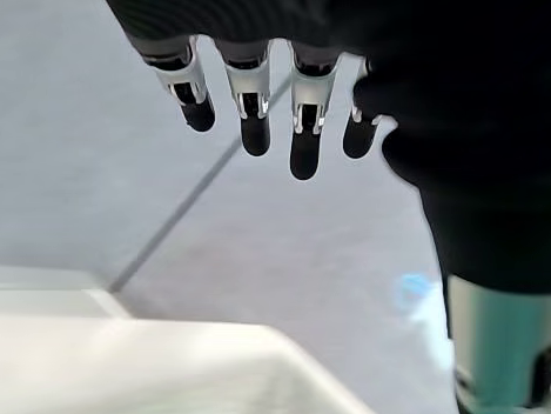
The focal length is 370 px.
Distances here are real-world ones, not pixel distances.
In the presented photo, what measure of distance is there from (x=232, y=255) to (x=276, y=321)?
0.333ft

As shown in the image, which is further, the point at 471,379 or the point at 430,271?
the point at 430,271

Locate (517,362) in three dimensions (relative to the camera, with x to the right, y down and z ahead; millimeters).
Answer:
(60, 38, 86)

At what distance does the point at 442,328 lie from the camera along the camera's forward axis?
42.7 cm

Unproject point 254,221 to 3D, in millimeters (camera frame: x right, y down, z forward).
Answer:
(-28, 20, 487)

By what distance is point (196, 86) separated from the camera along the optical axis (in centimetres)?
16.8

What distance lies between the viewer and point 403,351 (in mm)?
423

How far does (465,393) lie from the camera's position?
0.102 metres

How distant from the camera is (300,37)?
0.233 feet

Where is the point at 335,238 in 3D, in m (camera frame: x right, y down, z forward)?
(0.078, 0.041, 0.471)

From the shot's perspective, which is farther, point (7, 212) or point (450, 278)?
point (7, 212)

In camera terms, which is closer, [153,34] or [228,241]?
[153,34]

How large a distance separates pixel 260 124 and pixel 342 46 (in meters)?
0.129

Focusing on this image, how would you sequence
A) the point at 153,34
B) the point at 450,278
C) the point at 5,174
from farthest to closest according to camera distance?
the point at 5,174 > the point at 153,34 > the point at 450,278

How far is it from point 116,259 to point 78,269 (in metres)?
0.051

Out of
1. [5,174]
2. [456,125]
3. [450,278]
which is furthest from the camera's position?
[5,174]

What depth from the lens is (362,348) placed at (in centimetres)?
42.9

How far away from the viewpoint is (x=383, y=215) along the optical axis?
18.60 inches

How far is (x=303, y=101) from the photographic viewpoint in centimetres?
18.0

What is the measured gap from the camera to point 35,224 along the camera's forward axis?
51.2 centimetres

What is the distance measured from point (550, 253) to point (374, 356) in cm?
39.8

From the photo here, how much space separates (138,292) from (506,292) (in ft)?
1.524

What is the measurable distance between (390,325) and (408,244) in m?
0.104
